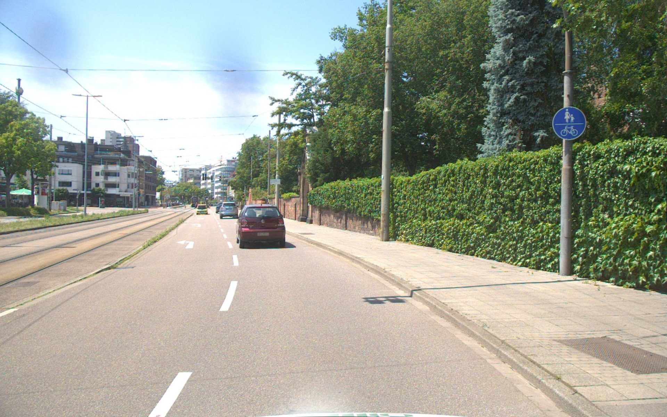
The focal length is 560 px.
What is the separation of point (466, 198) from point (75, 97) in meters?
42.3

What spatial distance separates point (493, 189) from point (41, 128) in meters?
54.1

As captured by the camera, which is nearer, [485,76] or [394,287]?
[394,287]

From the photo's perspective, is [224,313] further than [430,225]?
No

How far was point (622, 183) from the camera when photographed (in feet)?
30.9

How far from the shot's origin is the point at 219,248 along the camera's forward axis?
19821 millimetres

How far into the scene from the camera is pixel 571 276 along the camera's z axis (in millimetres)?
10746

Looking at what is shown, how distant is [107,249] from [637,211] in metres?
16.2

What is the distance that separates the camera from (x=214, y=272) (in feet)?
41.9

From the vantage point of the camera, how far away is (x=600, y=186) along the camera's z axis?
1001 cm

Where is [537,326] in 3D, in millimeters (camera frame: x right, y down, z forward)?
(2349, 1369, 6618)

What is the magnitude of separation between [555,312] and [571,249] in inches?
148

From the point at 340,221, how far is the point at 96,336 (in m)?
24.5

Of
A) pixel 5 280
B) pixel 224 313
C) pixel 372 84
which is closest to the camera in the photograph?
pixel 224 313

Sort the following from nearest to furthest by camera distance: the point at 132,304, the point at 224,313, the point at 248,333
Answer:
the point at 248,333 < the point at 224,313 < the point at 132,304

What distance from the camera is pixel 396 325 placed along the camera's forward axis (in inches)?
277

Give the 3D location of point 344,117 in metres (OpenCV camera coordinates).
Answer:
(0.35, -4.81, 32.47)

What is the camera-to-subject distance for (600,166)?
392 inches

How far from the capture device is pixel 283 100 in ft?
139

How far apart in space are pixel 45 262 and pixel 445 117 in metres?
21.7

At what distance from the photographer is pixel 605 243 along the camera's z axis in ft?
32.4

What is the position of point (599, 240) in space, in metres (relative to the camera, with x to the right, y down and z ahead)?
(4.67, 0.61, 10.04)

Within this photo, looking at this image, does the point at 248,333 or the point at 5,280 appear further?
the point at 5,280
